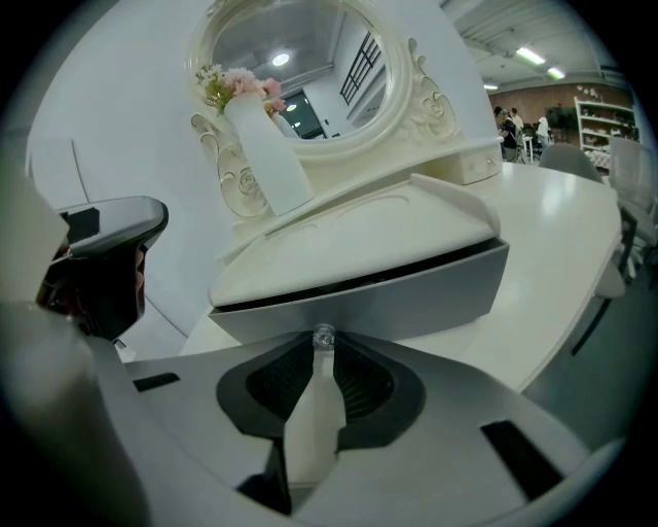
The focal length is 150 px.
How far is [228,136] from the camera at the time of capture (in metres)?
0.25

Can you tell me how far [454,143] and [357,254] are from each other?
50.7 cm

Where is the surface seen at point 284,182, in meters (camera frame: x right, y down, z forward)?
(-0.081, -0.138, 0.256)

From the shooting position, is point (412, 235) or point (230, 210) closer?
point (412, 235)

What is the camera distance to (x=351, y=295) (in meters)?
0.10

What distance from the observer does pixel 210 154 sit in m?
0.28

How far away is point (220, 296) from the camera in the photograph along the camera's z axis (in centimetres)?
13.8

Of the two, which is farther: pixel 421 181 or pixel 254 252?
pixel 254 252

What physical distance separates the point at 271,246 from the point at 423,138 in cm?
44.3

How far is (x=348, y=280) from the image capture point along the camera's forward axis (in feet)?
0.30

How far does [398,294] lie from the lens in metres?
0.10

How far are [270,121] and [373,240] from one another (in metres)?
0.29

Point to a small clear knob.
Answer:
(323,337)

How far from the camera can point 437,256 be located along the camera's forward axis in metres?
0.07

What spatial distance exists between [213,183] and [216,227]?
0.12 metres

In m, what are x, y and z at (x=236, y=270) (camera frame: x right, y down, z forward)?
(-0.111, 0.012, 0.170)

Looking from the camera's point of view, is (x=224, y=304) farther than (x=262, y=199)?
No

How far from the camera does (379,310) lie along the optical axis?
0.339 ft

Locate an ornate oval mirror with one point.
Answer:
(299, 62)
